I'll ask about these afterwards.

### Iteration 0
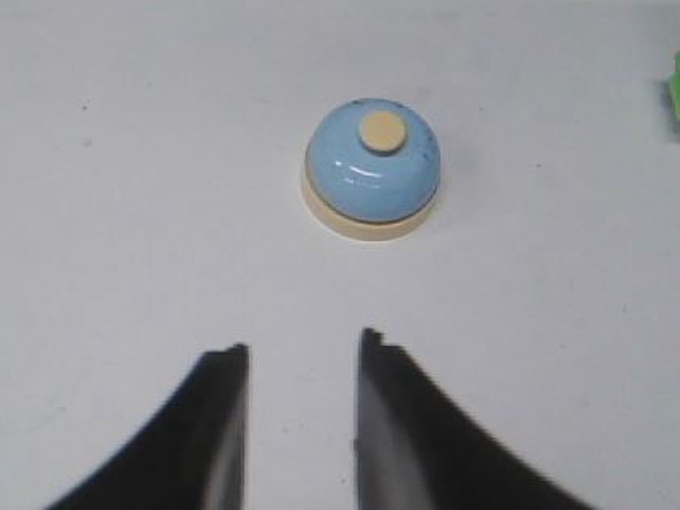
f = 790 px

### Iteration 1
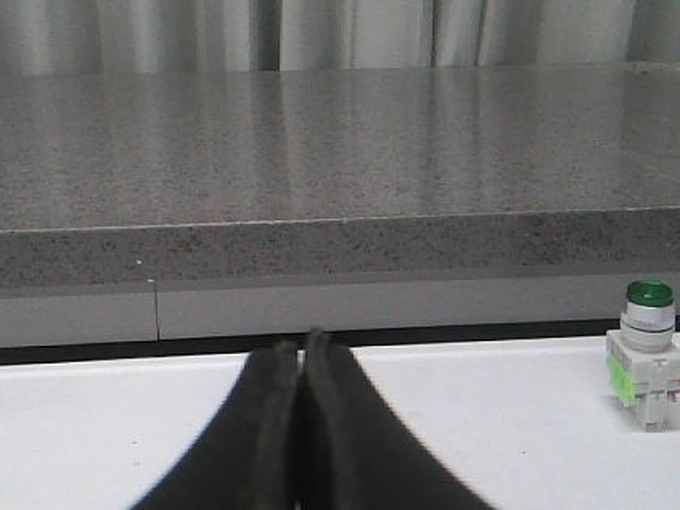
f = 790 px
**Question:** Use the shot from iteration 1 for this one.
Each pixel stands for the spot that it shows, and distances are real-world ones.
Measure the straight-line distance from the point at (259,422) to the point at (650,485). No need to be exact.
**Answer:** 377 mm.

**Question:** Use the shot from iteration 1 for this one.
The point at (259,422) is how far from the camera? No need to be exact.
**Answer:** 96 mm.

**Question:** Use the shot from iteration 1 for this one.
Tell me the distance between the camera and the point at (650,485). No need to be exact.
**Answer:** 421 mm.

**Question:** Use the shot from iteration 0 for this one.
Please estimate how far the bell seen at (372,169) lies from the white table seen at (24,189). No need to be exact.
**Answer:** 156 mm.

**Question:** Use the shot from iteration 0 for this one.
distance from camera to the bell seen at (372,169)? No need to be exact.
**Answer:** 328 mm.

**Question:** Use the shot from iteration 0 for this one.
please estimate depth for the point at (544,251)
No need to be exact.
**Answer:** 359 mm.

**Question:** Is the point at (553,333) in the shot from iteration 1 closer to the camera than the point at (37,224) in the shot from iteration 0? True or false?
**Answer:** False.

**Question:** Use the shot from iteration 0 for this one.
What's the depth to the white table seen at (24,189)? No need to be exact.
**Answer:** 346 mm.

